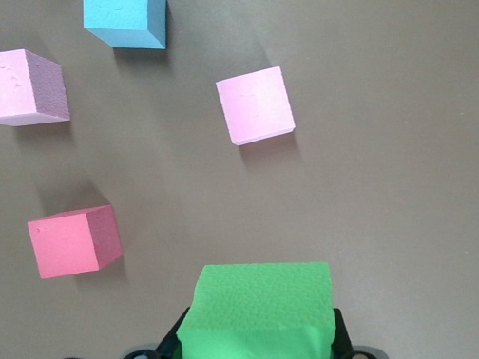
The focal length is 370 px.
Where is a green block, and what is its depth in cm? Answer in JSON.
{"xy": [256, 333], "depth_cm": 12.3}
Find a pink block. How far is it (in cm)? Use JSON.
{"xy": [21, 86], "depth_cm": 34.7}
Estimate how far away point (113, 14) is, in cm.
33.9
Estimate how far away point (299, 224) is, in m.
0.43
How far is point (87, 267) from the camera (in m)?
0.37
